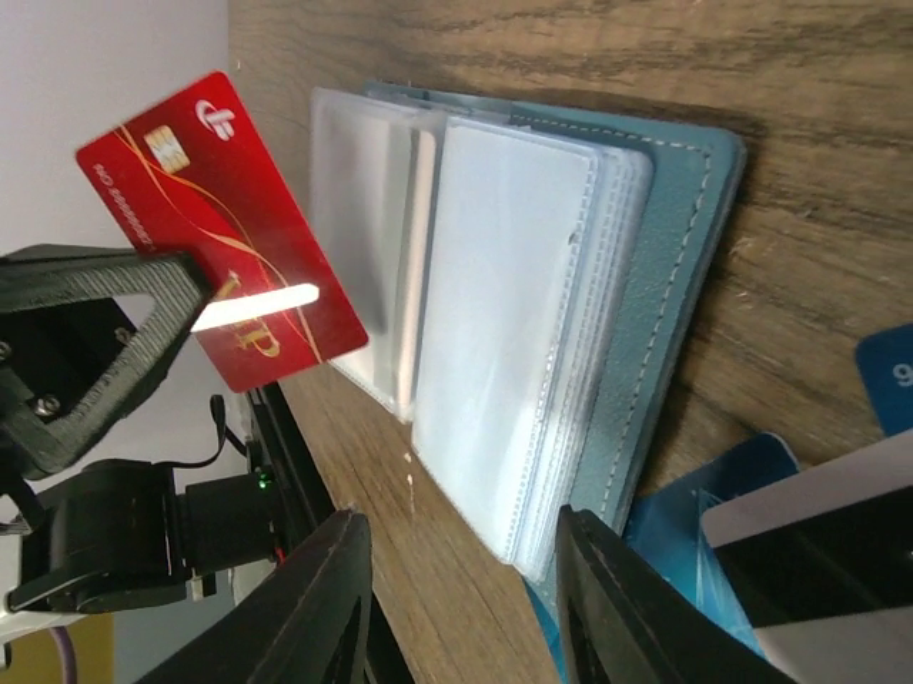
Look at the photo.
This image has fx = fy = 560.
the red credit card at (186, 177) axial distance ahead of gripper - 86 mm
horizontal and vertical end effector correction for the red credit card - Left: 77 mm and up: 48 mm
